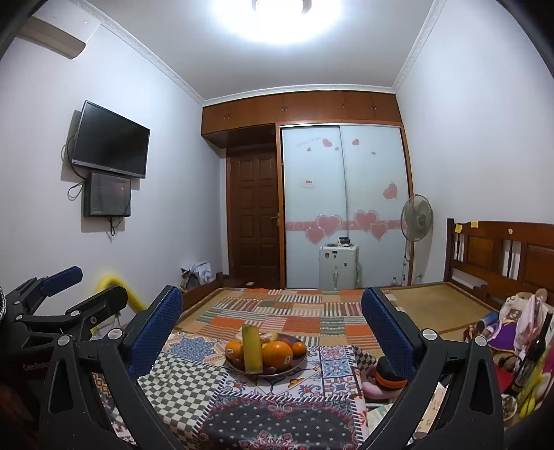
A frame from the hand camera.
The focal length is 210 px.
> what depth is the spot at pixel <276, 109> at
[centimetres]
Somewhere near 230.7 cm.
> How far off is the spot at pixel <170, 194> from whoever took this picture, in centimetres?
195.4 cm, roughly.
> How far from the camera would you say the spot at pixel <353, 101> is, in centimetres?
Estimated at 211.0 cm.
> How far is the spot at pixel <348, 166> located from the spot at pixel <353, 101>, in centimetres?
I get 86.5 cm.
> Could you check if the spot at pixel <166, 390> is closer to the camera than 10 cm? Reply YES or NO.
NO.
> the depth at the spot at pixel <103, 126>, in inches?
Estimated at 38.2 in.
